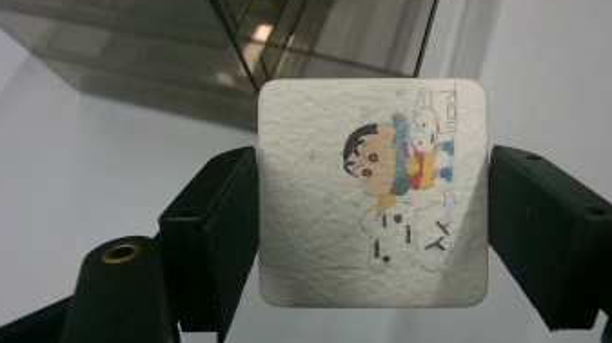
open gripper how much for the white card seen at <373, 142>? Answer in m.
0.056 meters
